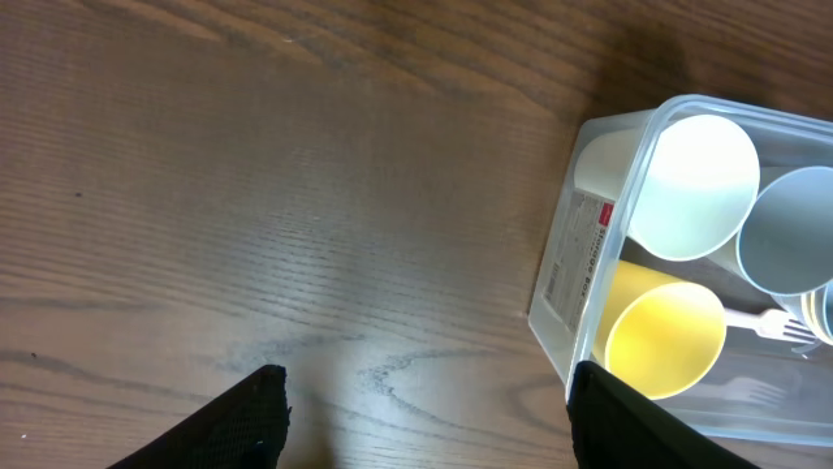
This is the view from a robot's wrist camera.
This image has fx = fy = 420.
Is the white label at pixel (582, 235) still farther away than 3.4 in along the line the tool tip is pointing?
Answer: yes
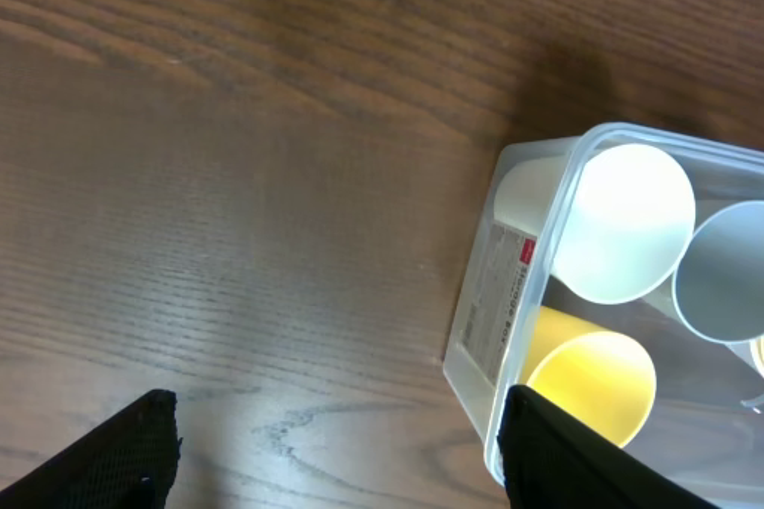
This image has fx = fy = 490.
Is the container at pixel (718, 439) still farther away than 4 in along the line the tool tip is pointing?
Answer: yes
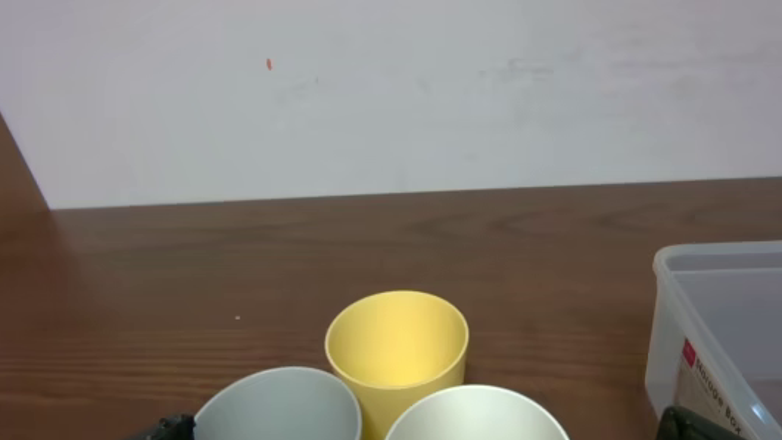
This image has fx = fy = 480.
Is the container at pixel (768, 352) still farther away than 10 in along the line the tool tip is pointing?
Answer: no
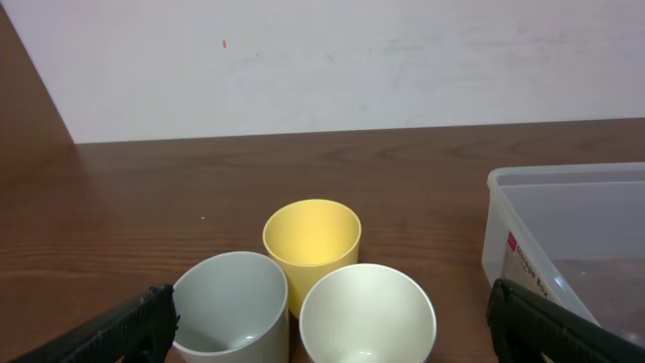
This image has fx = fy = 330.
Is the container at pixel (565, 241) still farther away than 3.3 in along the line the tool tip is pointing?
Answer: yes
